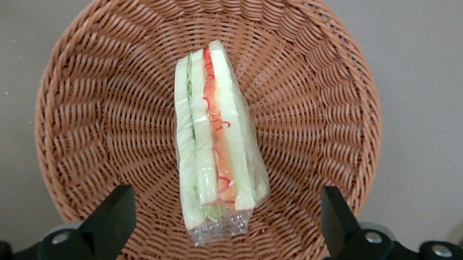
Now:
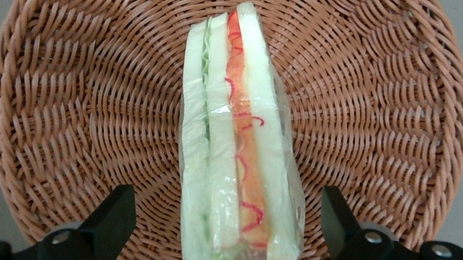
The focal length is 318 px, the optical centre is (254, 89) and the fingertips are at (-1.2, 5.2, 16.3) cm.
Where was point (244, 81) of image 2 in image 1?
[216, 98]
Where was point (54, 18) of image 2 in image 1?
[78, 64]
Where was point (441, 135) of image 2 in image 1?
[362, 123]
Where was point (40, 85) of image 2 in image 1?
[71, 113]
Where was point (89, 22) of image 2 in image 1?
[102, 64]
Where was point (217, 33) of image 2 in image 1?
[196, 64]
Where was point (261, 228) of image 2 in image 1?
[230, 190]
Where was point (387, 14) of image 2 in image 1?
[316, 40]
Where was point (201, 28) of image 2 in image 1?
[185, 61]
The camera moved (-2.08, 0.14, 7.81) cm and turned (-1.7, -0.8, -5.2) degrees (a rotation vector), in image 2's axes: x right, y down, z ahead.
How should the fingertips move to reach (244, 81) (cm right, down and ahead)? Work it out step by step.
Same point in image 1: (216, 98)
Lens distortion: small
Without the rotation = (216, 98) rotated by (1.7, 0.8, 5.2) degrees = (220, 85)
Parallax in x = 220 - 244 = -24 px
Pixels from centre = 220 - 254 = -34 px
Depth = (focal length * move right - pixels from centre * move ahead) / parallax = (318 * (-2.08) - (-34) * 7.81) / (-24) = (-661.44 - (-265.54)) / (-24) = -395.9 / (-24) = 16.5 cm
Right of the camera = (x - centre x) * depth / focal length = (244 - 254) * 16.5 / 318 = -0.5 cm
Down from the camera = (y - centre y) * depth / focal length = (81 - 89) * 16.5 / 318 = -0.4 cm
Offset = (right, down, depth) - fingertips = (-0.5, -0.4, 16.5) - (-1.2, 5.2, 16.3) = (0.7, -5.6, 0.2) cm
If I closed now, would that point be between the fingertips? no
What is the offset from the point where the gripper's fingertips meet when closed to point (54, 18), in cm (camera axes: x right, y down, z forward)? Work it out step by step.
Same point in image 1: (78, 64)
Lens distortion: small
Without the rotation = (78, 64) rotated by (1.7, 0.8, 5.2) degrees = (87, 39)
Parallax in x = 87 - 54 = 33 px
Pixels from centre = 87 - 254 = -167 px
Depth = (focal length * move right - pixels from centre * move ahead) / parallax = (318 * (-2.08) - (-167) * 7.81) / 33 = (-661.44 - (-1304.27)) / 33 = 642.83 / 33 = 19.5 cm
Right of the camera = (x - centre x) * depth / focal length = (54 - 254) * 19.5 / 318 = -12.3 cm
Down from the camera = (y - centre y) * depth / focal length = (18 - 89) * 19.5 / 318 = -4.4 cm
Offset = (right, down, depth) - fingertips = (-12.3, -4.4, 19.5) - (-1.2, 5.2, 16.3) = (-11.1, -9.6, 3.2) cm
If I closed now, would that point be between the fingertips? no
